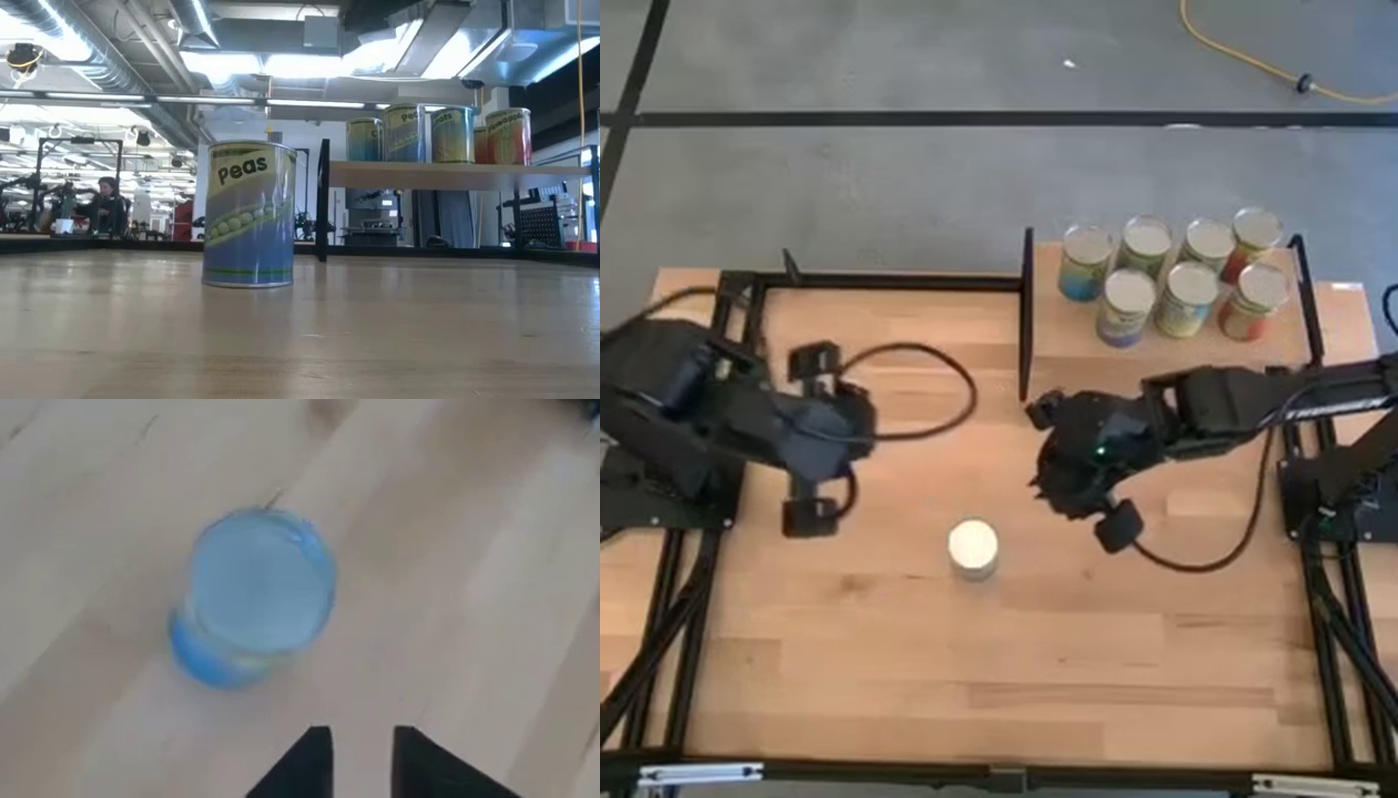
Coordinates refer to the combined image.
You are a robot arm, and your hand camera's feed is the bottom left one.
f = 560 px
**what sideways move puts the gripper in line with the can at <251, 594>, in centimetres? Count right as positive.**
-3.3

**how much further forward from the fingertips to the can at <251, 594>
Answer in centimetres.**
14.5

